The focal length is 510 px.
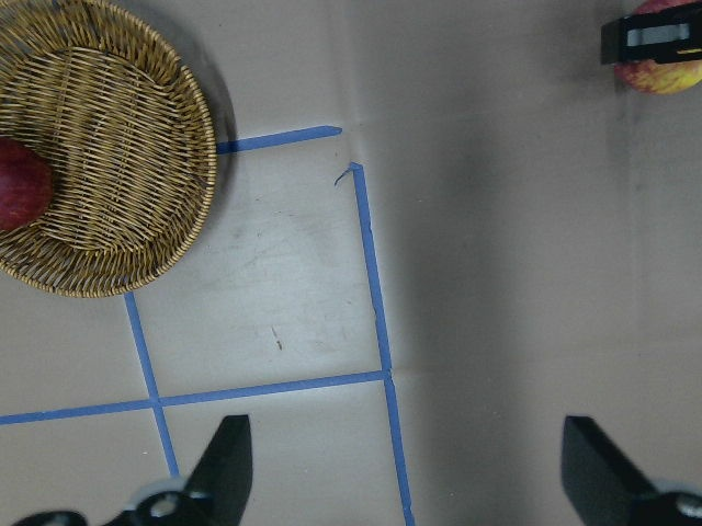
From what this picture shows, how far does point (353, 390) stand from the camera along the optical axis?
501mm

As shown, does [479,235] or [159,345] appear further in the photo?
[159,345]

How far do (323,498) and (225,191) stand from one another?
0.328 m

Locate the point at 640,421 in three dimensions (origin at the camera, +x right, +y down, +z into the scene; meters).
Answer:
(0.279, 0.157, 0.497)

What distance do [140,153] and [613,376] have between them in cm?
48.9

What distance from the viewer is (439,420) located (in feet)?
1.654

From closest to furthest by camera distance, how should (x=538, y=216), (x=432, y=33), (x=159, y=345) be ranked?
(x=432, y=33), (x=538, y=216), (x=159, y=345)

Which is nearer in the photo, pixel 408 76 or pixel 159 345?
pixel 408 76

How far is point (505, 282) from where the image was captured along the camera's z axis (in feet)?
1.550

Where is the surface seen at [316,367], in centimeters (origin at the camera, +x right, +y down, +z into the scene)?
(-3.9, 10.4, 49.8)

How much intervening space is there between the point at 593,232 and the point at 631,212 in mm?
37

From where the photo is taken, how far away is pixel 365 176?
458 millimetres

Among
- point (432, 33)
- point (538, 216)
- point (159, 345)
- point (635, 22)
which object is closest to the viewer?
point (635, 22)

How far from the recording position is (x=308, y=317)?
0.487 m

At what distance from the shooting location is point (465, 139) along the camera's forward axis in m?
0.447

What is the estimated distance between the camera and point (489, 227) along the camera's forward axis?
463 mm

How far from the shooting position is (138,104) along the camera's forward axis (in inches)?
17.65

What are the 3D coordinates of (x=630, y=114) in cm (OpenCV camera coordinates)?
(23.7, -12.8, 43.8)

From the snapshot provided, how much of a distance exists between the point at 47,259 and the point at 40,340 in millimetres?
93

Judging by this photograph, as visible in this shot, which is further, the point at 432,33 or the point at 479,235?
the point at 479,235

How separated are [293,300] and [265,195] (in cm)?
10.3

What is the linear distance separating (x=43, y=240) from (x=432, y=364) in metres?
0.386

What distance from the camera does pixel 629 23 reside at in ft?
1.081
